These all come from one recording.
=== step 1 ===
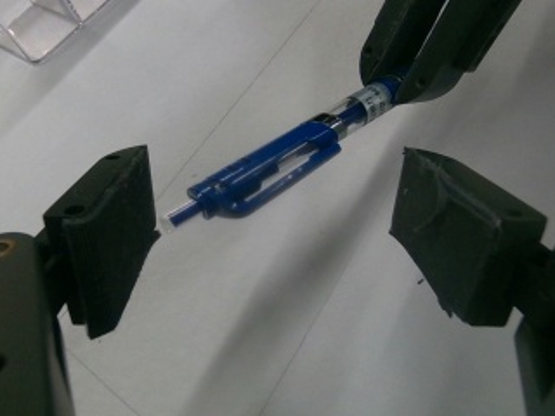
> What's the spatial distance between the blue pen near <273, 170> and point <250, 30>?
about 151 mm
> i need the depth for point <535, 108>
about 185 mm
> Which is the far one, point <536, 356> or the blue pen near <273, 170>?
the blue pen near <273, 170>
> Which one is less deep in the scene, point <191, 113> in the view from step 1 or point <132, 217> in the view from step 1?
point <132, 217> in the view from step 1
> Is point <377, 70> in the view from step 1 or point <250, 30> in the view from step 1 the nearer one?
point <377, 70> in the view from step 1
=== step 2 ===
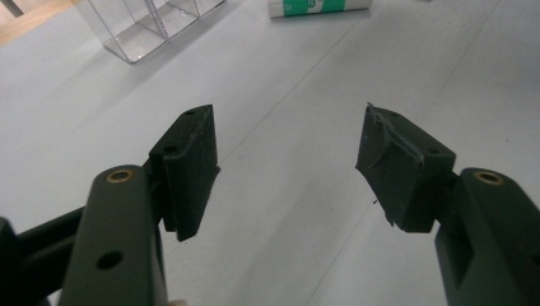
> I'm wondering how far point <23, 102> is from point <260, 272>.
about 254 mm
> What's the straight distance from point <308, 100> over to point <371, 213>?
about 95 mm
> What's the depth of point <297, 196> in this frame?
about 167 mm
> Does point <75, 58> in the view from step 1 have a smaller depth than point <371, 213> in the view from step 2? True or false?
false
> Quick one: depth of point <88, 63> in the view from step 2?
about 261 mm
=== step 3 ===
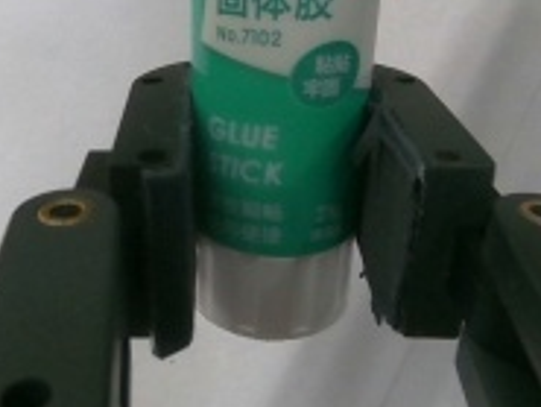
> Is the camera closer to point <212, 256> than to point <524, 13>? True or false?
true
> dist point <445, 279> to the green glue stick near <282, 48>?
about 39 mm
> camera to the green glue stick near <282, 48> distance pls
about 90 mm
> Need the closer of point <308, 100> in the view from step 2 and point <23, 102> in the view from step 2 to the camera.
point <308, 100> in the view from step 2
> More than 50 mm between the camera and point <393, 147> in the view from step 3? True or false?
true
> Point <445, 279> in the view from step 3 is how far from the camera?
about 89 mm
